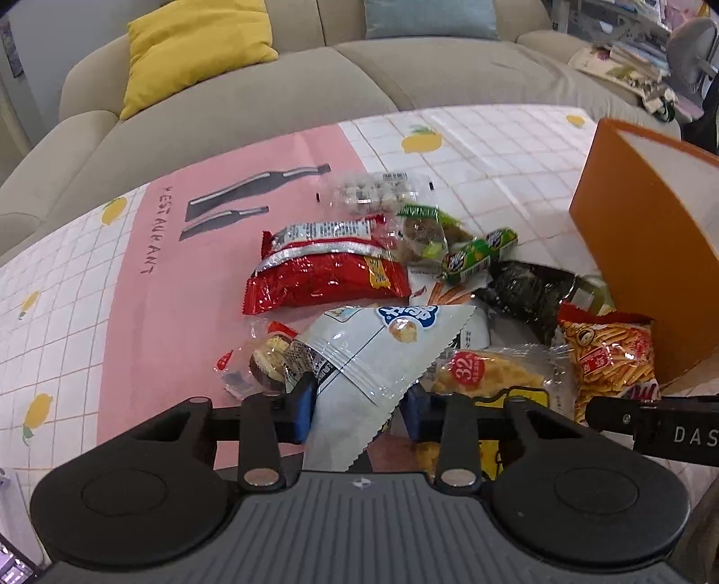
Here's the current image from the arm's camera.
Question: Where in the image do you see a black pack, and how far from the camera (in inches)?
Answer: x=526, y=292, 8.9 in

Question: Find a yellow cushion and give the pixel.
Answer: x=197, y=50

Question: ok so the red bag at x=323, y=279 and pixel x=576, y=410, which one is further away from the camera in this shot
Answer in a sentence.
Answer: Of the two, the red bag at x=323, y=279 and pixel x=576, y=410, the farther is the red bag at x=323, y=279.

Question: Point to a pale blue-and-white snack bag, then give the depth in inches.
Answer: x=378, y=351, 5.4 in

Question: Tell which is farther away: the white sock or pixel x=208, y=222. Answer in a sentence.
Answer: I can't find the white sock in this picture.

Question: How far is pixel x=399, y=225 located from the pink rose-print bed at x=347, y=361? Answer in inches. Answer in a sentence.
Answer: The camera can't see the pink rose-print bed from here.

